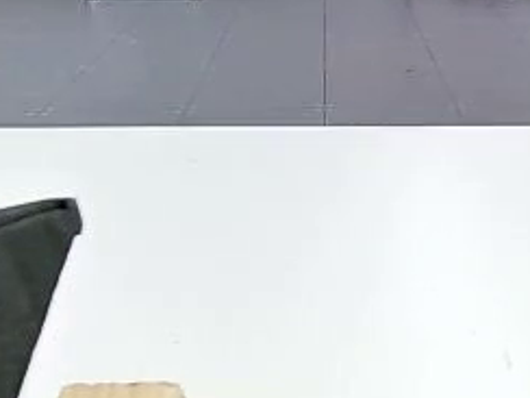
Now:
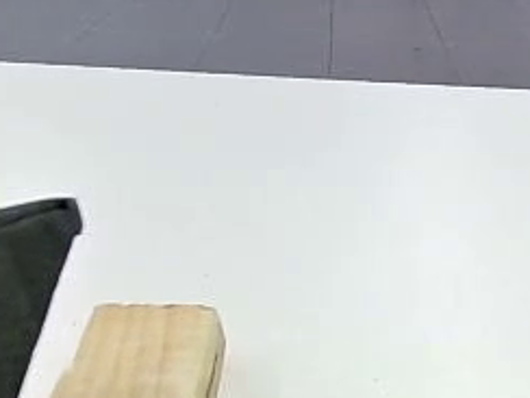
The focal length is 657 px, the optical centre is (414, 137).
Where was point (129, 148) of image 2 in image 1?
[107, 211]
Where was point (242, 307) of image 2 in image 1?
[213, 373]
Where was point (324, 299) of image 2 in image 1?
[295, 359]
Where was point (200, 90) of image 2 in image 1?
[179, 145]
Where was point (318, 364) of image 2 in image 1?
out of view
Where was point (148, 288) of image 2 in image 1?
[122, 357]
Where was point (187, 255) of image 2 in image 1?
[162, 321]
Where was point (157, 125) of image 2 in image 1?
[135, 185]
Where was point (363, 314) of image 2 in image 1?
[333, 373]
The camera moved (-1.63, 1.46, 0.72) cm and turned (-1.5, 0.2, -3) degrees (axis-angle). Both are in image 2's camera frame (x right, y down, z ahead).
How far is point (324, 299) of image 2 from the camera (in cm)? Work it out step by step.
Match in image 1: (295, 359)
Lens distortion: small
With the camera's turn undone = (295, 359) rotated by (1.5, -0.2, 3) degrees = (283, 334)
Parallax in x = 283 − 324 = -41 px
Pixels from centre = 283 − 414 = -131 px
Depth = (focal length × move right − pixels from centre × move ahead) / parallax = (657 × (-1.63) − (-131) × 0.72) / (-41) = (-1070.91 − (-94.32)) / (-41) = -976.59 / (-41) = 23.8 cm
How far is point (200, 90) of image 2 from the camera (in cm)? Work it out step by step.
Match in image 1: (179, 145)
Lens distortion: small
With the camera's turn undone = (179, 145) rotated by (1.5, -0.2, 3) degrees = (177, 115)
Parallax in y = 115 − 90 = 25 px
Pixels from centre = 115 − 137 = -22 px
Depth = (focal length × move down − pixels from centre × move ahead) / parallax = (657 × 1.46 − (-22) × 0.72) / 25 = (959.22 − (-15.84)) / 25 = 975.06 / 25 = 39.0 cm
